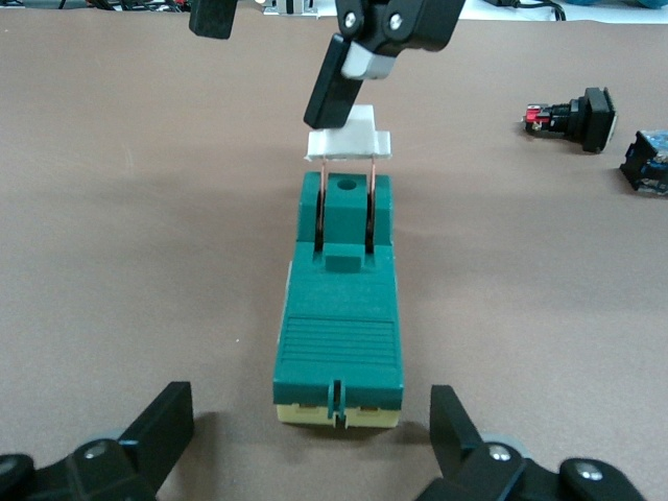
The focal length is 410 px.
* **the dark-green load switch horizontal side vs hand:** Right.
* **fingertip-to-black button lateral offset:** Right: 0.20 meters.
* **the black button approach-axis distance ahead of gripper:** 0.17 meters.
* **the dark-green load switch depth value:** 0.15 meters.
